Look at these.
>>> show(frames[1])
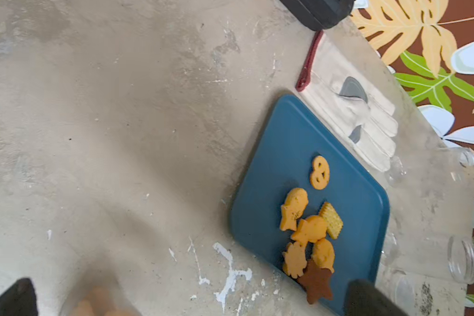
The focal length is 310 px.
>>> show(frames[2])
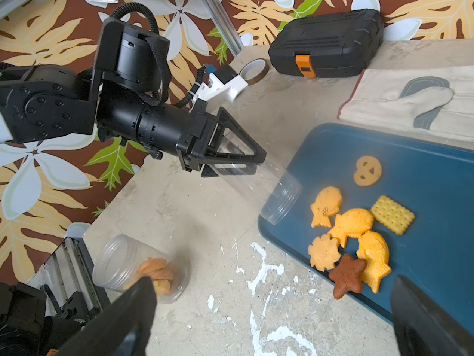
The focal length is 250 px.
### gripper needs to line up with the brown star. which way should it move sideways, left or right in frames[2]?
right

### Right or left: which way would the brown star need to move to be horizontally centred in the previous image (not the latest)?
left

